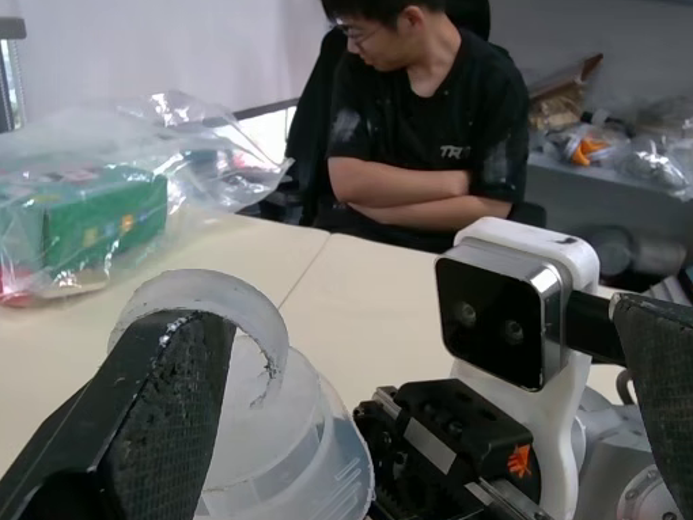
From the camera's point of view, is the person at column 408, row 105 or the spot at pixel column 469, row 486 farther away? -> The person at column 408, row 105.
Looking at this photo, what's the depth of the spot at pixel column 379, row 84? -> 1.006m.
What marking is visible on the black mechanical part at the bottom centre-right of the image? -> There is a small orange-red marking on its dark surface.
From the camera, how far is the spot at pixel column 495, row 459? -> 0.148m.
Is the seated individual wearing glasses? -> Yes, glasses are being worn.
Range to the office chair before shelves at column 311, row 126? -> 1.104m.
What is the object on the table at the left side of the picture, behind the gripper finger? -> It is a clear plastic bag with a green box inside it.
